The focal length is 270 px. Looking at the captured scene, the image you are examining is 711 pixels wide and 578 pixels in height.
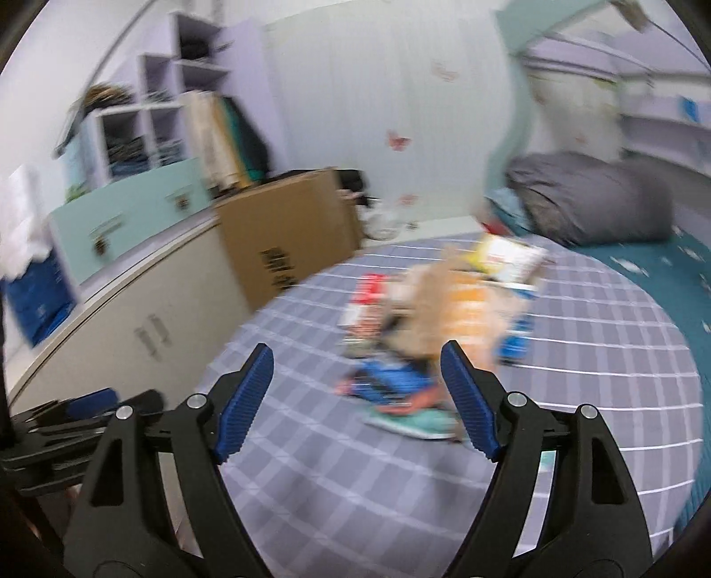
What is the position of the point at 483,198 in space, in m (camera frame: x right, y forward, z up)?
(0.749, 1.470, 0.456)

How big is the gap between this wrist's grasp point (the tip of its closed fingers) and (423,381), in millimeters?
96

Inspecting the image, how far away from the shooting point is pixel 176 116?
35.57 inches

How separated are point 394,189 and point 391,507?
1563 mm

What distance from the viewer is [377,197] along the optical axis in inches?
61.98

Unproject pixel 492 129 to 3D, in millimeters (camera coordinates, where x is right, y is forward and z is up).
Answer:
(765, 1265, 827)

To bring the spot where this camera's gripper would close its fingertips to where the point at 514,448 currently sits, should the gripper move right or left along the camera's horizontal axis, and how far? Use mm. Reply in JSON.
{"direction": "right", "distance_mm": 39}

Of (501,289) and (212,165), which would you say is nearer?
(501,289)

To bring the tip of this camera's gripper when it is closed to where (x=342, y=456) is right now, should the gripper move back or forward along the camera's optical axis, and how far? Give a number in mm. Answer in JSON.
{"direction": "forward", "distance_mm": 40}

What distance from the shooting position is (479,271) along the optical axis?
1.022 ft

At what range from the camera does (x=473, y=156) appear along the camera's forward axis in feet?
4.486

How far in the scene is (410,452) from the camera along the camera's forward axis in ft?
0.529

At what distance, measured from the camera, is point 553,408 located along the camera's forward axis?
0.499 feet

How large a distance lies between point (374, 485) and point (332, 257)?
0.900 meters

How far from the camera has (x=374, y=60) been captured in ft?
3.892

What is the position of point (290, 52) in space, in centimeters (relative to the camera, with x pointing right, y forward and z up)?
(-39.7, 119.7, 131.8)

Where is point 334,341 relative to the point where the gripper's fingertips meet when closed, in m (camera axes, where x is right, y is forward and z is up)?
(-0.027, 0.168, -0.038)

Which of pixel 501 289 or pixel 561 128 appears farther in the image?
pixel 561 128

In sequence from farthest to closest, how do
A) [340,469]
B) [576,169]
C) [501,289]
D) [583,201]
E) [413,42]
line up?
1. [413,42]
2. [576,169]
3. [583,201]
4. [501,289]
5. [340,469]

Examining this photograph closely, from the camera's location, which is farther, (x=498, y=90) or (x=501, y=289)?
(x=498, y=90)

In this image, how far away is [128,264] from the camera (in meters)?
0.675

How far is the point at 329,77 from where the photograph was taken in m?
1.262

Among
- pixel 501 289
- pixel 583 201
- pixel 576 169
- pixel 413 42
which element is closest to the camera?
pixel 501 289

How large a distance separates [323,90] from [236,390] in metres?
1.649

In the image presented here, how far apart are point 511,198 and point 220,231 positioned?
1.429 metres

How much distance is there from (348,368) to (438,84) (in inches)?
61.20

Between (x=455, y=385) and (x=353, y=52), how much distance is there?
1689 mm
